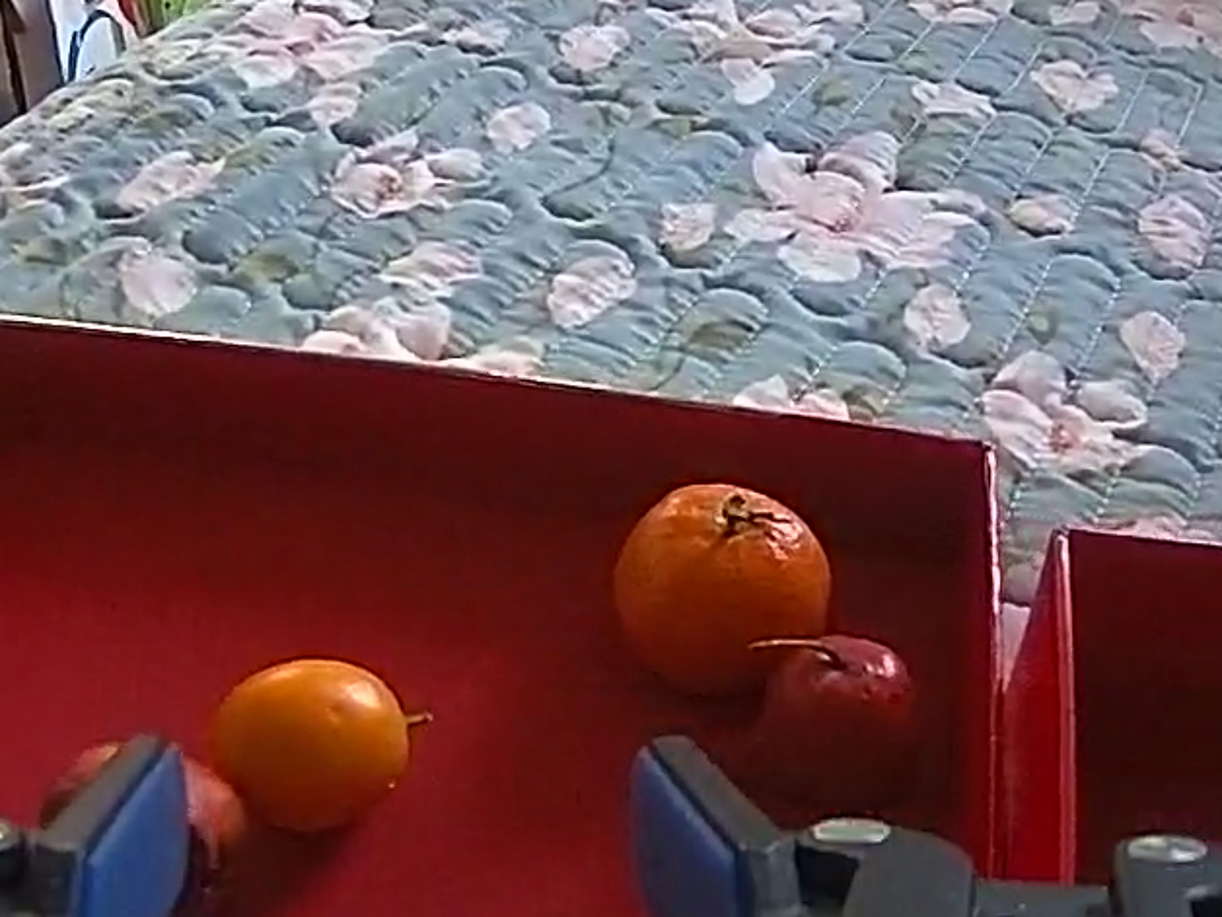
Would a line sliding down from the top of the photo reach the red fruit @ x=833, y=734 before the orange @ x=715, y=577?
no

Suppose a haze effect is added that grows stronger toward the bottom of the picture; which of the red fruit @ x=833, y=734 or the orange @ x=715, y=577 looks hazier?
the red fruit

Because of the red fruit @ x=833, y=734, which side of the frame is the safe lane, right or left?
left

